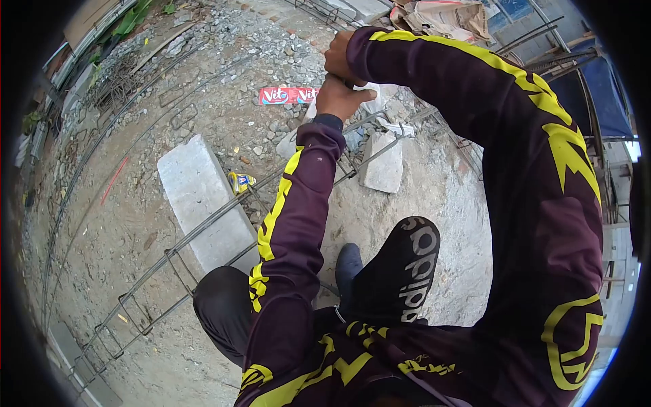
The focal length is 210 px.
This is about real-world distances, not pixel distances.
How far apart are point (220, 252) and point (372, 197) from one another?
0.540 meters

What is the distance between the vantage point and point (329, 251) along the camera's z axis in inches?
26.99

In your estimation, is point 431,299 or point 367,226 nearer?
point 367,226

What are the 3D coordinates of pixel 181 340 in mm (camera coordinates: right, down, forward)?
(-539, 483, 503)

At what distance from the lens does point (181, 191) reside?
408mm

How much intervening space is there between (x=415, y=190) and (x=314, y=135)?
0.608m

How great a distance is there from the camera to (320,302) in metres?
0.664

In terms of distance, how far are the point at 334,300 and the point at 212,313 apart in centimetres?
47.6

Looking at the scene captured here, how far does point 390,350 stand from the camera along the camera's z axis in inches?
7.24

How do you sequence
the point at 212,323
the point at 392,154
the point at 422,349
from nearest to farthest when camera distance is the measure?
1. the point at 422,349
2. the point at 212,323
3. the point at 392,154

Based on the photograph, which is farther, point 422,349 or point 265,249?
point 265,249

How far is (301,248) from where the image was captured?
10.99 inches

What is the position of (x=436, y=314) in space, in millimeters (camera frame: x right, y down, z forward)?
(525, 510, 815)

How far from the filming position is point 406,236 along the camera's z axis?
38.4cm

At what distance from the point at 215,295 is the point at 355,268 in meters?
0.503

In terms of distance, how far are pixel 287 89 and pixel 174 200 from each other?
0.552 metres

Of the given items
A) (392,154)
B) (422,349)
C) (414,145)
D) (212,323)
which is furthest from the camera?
(414,145)

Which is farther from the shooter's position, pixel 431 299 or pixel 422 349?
pixel 431 299

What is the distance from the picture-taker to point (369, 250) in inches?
29.29

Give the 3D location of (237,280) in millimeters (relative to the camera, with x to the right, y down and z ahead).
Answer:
(-150, 118, 311)

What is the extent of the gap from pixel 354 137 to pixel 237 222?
0.522m

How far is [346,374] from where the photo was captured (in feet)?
0.561

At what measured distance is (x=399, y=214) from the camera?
2.520 ft
